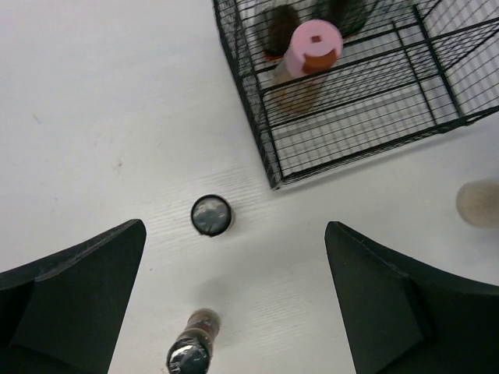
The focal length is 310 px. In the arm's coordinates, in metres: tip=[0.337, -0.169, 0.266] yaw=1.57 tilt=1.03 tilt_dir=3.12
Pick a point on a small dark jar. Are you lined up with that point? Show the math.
Small dark jar: pixel (211, 215)
Where the gripper would land if it went straight down: (236, 233)
Error right in the picture ≈ -0.023 m
Error up in the picture ≈ 0.016 m
Picture right, in the arm's axes = (cos(yaw), sin(yaw)) = (cos(1.57), sin(1.57)) = (0.001, 1.000)
Picture up, in the arm's axes = (-sin(yaw), cos(yaw)) = (-1.000, 0.001)
Move = error right × picture right + error up × picture up = -0.023 × (0.001, 1.000) + 0.016 × (-1.000, 0.001) = (-0.016, -0.023) m
Target = tip + move = (0.337, -0.169) + (-0.016, -0.023) = (0.321, -0.192) m
Distance to move = √((-0.016)² + (-0.023)²) = 0.028 m
Lined up (within 0.02 m)? 0.028 ≥ 0.02, so no
